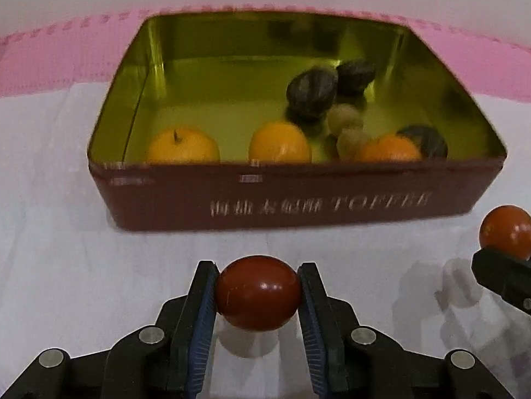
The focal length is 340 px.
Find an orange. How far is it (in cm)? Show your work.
Pixel: (279, 142)
Edges: (250, 142), (307, 142)
Size in pixels = 307 - 250 = 57 px
True size ~ 3.1 cm
Depth = focal length * true size / size in pixels = 340 * 3.1 / 57 = 18.5 cm
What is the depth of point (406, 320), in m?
0.147
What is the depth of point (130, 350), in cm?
6.9
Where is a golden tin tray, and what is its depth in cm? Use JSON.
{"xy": [215, 74], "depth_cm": 27.3}
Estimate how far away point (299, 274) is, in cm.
11.1
